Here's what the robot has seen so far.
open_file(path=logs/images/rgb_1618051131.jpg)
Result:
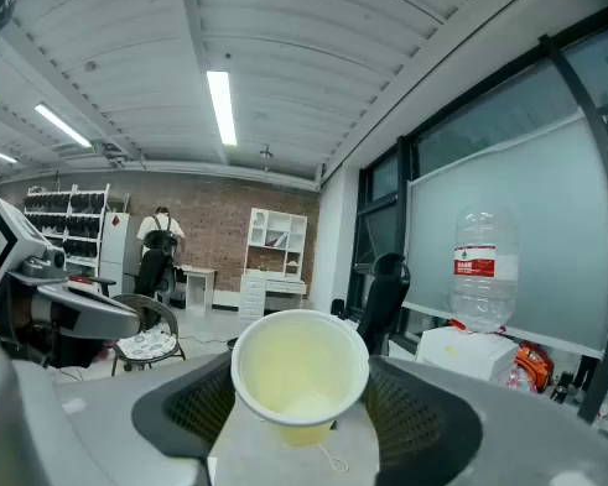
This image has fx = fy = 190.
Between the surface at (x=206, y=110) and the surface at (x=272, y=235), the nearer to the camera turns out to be the surface at (x=206, y=110).
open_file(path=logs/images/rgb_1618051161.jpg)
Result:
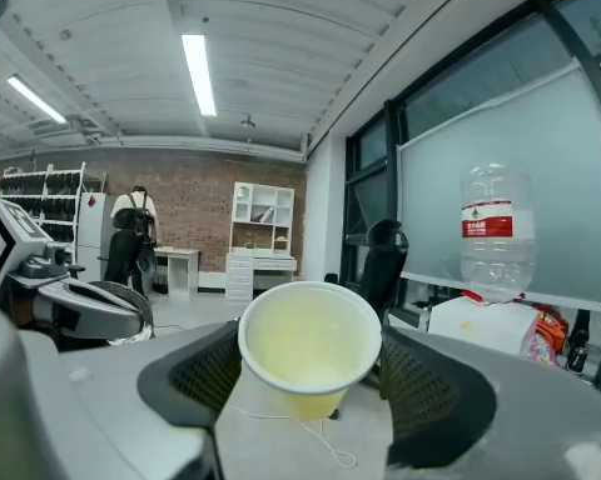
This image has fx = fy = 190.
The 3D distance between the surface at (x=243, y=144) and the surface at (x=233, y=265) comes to 6.0ft.
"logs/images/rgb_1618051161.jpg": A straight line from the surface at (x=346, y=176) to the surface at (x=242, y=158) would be 5.9ft long.
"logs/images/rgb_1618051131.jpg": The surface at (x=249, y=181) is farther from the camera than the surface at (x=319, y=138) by 2.5ft.
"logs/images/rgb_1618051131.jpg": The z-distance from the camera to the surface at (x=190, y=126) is 7.3ft.
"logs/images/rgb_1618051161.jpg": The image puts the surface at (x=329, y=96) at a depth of 6.5ft.
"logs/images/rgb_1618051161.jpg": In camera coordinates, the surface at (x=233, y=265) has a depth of 8.3ft.
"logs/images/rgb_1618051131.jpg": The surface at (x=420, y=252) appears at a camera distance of 5.0ft.
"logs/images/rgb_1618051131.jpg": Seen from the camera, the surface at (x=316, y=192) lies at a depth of 11.7ft.
